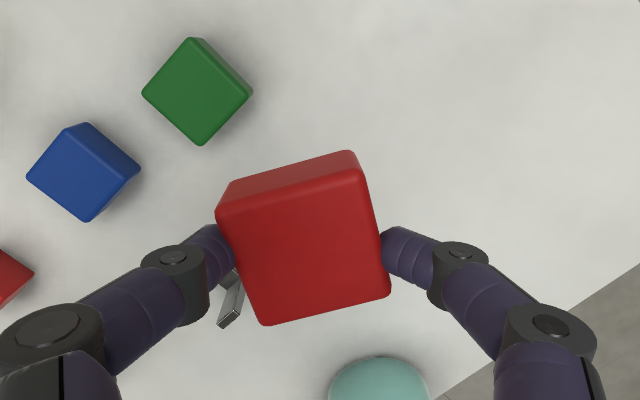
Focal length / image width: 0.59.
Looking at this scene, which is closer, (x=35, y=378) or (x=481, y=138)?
(x=35, y=378)

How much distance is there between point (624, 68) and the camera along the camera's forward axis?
0.270m

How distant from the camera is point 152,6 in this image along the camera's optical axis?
0.815 ft

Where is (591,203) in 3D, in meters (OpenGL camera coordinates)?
(0.217, -0.003, -0.308)

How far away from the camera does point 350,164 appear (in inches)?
4.83

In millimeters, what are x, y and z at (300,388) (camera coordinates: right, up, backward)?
(-19, -182, -373)

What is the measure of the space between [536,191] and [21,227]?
0.406 metres

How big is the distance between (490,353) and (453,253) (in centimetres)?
3.0

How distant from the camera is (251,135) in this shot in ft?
0.921

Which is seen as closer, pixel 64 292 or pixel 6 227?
pixel 6 227

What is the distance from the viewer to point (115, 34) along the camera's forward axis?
0.254m

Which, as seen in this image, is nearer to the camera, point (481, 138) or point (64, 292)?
point (481, 138)

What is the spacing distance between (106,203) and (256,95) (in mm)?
129

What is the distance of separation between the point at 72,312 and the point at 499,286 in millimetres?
101

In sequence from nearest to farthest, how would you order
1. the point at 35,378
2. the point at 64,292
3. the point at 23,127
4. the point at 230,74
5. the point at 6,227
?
the point at 35,378
the point at 230,74
the point at 23,127
the point at 6,227
the point at 64,292

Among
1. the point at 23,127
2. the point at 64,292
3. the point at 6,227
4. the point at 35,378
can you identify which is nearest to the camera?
the point at 35,378

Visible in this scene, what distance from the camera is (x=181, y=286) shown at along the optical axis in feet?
0.338

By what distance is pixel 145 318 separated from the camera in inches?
3.60

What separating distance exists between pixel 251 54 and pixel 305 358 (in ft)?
0.877

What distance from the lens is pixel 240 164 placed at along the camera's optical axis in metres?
0.289

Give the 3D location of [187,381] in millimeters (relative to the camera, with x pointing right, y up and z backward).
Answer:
(-126, -172, -365)

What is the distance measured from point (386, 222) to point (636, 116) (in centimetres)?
19.8

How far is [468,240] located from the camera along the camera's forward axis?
31.8 centimetres
